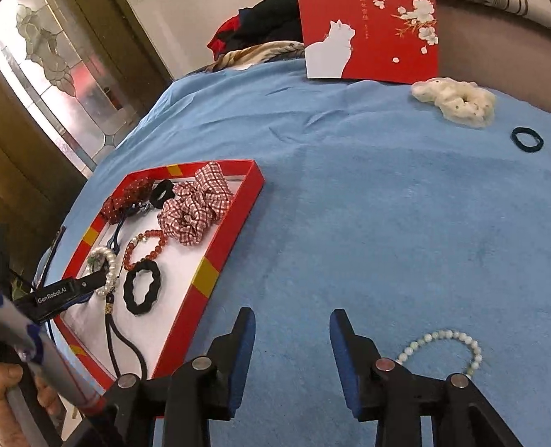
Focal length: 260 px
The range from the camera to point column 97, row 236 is 33.6cm.
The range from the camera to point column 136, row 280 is 24.9cm.
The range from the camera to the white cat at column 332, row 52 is 37.0cm.
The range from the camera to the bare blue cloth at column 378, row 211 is 21.4cm.
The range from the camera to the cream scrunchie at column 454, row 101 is 24.7cm.
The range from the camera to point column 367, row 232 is 20.6cm.
